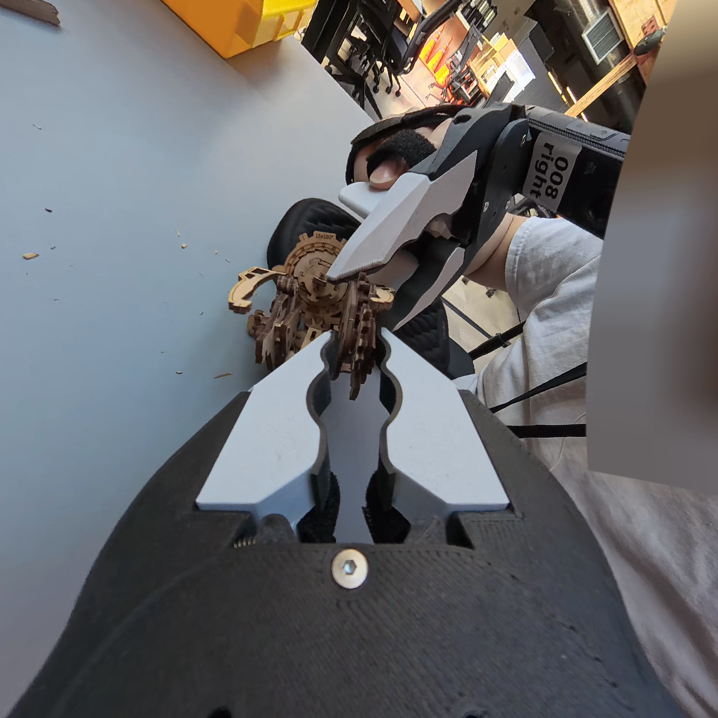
[INFO] the surface at (642, 39) minus the wooden model at (310, 307) depth: 411.2 centimeters.
[INFO] camera-to-grey table at (97, 194) distance: 15.2 centimeters.
[INFO] further back: the surface at (407, 267) or the surface at (306, 61): The surface at (306, 61).
[INFO] measured depth of the surface at (359, 438): 19.3 centimeters.
[INFO] the surface at (262, 121) depth: 27.9 centimeters.
[INFO] Euclidean the wooden model at (310, 307)–the grey table at (97, 194): 12.2 centimeters.
[INFO] depth reading for the surface at (247, 184): 22.9 centimeters.
